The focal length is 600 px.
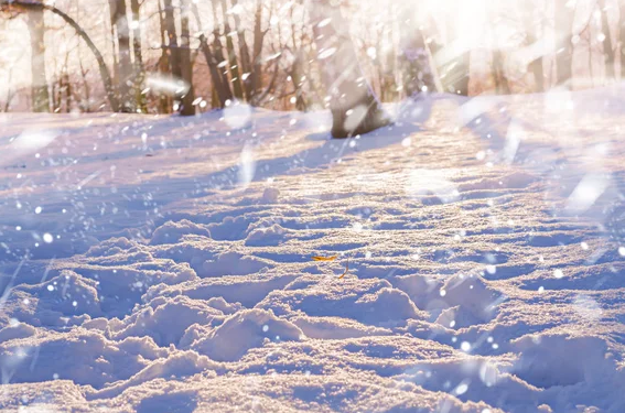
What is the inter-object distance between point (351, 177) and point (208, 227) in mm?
1793

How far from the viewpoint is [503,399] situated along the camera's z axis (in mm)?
1513

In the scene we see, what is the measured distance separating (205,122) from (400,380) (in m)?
9.83

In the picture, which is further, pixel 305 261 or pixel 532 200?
pixel 532 200

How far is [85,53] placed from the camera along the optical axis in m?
31.0

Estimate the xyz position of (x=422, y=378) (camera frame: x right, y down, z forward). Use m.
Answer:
(0.30, 0.47, 1.63)

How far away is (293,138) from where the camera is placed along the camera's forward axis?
27.8 feet

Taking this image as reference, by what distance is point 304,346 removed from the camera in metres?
1.86

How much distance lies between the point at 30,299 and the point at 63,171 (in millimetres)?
4105

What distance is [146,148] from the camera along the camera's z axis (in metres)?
8.22

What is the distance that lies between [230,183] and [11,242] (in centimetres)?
210

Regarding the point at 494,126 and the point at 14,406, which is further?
the point at 494,126

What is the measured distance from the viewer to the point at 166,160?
22.5 feet

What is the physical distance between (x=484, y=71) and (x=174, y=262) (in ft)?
113

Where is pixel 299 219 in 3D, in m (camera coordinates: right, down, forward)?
(-0.08, 0.08, 3.56)

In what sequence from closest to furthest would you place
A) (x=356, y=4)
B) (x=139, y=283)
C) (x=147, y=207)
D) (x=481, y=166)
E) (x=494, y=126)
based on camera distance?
(x=139, y=283)
(x=147, y=207)
(x=481, y=166)
(x=494, y=126)
(x=356, y=4)

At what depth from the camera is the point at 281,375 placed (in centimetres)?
168

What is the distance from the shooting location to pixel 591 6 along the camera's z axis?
2412 centimetres

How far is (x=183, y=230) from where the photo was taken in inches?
134

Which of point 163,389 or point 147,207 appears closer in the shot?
point 163,389

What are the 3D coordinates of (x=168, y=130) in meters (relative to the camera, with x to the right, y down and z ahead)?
(-2.50, -1.32, 10.27)

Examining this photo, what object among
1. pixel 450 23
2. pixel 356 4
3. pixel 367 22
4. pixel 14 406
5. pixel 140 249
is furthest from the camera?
pixel 367 22

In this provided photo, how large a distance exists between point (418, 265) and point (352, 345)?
786 millimetres
